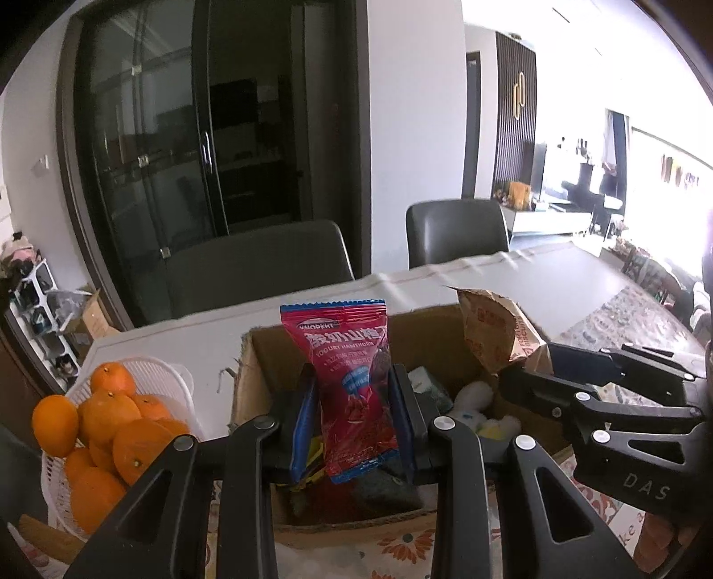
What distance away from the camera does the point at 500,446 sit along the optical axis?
2.61 inches

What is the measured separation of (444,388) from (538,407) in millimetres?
185

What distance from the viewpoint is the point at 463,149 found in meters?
1.291

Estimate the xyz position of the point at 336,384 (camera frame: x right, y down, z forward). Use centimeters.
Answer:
(-0.6, 3.1, 10.1)

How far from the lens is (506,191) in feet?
7.718

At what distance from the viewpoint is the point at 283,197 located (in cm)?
278.9

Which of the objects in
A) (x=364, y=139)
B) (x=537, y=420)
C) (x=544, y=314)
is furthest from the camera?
(x=364, y=139)

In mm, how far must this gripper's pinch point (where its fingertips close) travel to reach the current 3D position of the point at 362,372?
29

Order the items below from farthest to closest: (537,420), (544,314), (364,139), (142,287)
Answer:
(142,287) > (364,139) > (544,314) > (537,420)

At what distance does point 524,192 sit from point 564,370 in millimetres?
2736

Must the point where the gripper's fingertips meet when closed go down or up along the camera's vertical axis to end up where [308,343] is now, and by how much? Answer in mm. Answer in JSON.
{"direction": "up", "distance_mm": 19}

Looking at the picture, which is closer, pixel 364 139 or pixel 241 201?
pixel 364 139

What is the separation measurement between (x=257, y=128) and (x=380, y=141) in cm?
203.2

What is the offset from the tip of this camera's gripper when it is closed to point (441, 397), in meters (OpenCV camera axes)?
(0.083, 0.055, 0.108)

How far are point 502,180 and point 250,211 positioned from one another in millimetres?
2738

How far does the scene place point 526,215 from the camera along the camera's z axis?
218.3 centimetres

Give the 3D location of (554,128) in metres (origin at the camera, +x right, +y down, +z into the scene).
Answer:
(2.370, -2.050, 2.067)

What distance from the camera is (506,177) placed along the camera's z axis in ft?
7.697

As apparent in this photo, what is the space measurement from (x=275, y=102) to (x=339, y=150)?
1805 mm

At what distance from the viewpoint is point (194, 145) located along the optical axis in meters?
0.947

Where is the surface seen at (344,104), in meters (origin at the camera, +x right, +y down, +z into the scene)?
(-0.044, -1.020, 1.145)

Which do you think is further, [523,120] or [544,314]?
[523,120]

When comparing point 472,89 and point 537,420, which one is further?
point 472,89

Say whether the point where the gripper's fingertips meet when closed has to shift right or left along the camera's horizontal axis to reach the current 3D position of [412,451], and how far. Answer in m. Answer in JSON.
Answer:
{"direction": "right", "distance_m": 0.017}

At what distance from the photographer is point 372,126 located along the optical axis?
108.9cm

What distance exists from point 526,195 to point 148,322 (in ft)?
10.710

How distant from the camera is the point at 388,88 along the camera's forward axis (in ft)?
3.261
